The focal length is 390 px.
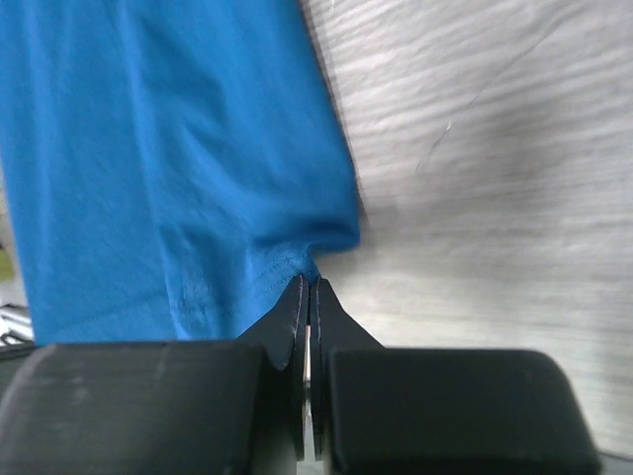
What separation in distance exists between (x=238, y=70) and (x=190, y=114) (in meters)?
0.04

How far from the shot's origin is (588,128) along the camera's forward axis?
0.10 metres

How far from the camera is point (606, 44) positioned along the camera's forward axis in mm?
93

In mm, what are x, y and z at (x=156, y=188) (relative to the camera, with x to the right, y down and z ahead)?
(-82, -25, 197)

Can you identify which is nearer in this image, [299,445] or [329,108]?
[299,445]

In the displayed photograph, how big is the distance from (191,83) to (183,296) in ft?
0.35

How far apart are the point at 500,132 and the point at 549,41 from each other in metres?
0.03

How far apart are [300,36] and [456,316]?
0.388 ft

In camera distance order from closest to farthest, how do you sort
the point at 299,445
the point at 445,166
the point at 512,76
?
the point at 299,445
the point at 512,76
the point at 445,166

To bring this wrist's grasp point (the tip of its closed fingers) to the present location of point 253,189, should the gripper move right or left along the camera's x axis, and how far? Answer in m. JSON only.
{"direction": "left", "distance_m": 0.025}

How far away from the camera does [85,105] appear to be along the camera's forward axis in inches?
8.17

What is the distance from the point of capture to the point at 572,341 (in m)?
0.13

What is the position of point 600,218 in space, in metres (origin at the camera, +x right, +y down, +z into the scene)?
(0.080, -0.005, 0.109)

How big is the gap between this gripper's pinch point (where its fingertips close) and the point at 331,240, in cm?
2.1

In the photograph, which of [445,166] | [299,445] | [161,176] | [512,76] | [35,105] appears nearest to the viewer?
[299,445]

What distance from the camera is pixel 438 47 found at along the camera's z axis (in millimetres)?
114

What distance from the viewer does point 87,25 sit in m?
0.19

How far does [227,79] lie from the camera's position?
0.518 ft

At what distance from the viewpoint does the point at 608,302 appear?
116mm

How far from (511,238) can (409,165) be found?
0.04 meters

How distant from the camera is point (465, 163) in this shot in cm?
12.4

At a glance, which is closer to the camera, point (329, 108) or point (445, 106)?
point (445, 106)

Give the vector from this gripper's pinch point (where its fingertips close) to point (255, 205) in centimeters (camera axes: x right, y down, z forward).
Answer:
(-2.4, -3.2, 1.9)

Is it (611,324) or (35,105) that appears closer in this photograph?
(611,324)

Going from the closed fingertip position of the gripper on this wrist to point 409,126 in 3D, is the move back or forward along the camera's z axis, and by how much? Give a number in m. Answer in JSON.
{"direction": "back", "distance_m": 0.020}

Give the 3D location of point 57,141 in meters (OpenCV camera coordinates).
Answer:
(-0.150, -0.055, 0.221)

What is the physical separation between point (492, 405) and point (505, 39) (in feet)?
0.35
